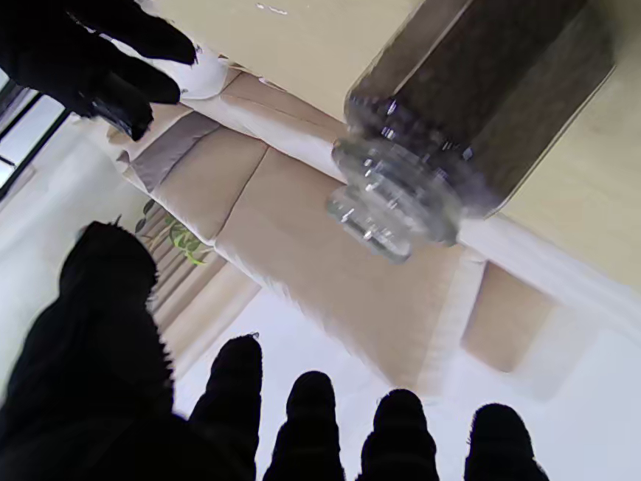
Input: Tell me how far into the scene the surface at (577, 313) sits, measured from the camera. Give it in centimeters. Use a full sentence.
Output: The surface at (577, 313) has a depth from the camera of 47.8 cm.
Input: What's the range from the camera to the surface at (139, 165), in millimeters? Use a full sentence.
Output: The z-distance from the camera to the surface at (139, 165) is 836 mm.
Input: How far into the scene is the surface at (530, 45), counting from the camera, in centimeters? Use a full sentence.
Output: In this image, the depth of the surface at (530, 45) is roughly 20.4 cm.
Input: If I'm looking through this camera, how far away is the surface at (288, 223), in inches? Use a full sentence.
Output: The depth of the surface at (288, 223) is 25.2 in.
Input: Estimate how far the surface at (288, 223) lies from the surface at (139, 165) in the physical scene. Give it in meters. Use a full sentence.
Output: The distance from the surface at (139, 165) to the surface at (288, 223) is 0.406 m.
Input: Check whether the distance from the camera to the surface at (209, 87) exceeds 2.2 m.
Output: No.
